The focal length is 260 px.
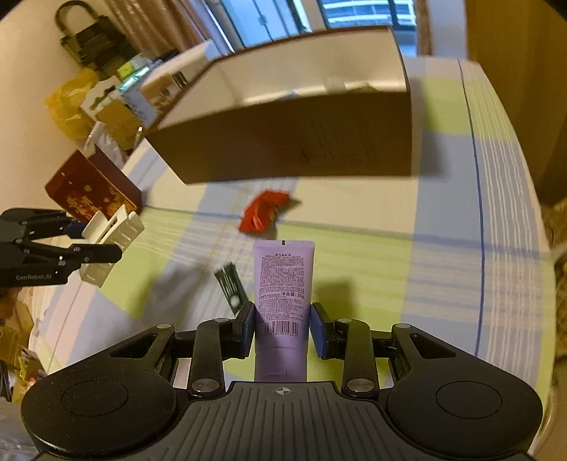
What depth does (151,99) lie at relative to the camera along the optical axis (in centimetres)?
50.1

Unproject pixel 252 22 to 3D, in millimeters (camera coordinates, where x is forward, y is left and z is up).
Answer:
(1692, 245, 1934)

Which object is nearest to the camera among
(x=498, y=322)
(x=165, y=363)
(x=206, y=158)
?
(x=165, y=363)

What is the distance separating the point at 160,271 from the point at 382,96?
1.100 feet

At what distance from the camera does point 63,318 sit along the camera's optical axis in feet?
1.206

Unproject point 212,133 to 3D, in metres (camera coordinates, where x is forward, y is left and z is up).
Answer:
(0.290, 0.082, 0.133)

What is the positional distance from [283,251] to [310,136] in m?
0.161

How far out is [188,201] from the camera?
390mm

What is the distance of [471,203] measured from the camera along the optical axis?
22.8 cm

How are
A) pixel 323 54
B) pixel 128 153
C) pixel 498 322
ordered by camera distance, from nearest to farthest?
1. pixel 498 322
2. pixel 323 54
3. pixel 128 153

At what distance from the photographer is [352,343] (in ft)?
0.260

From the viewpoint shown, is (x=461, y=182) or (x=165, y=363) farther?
(x=461, y=182)

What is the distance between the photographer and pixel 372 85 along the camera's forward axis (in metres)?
0.386

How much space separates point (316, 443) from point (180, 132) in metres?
0.342

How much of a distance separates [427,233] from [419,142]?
0.464ft

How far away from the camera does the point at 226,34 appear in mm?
1323

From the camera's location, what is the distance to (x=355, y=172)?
29.1 cm

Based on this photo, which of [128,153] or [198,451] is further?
[128,153]

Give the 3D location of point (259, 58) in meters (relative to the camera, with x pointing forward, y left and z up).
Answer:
(0.400, 0.039, 0.343)

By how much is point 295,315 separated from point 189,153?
289 millimetres

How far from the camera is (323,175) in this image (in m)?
0.311

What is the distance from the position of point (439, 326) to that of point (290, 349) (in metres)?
0.147
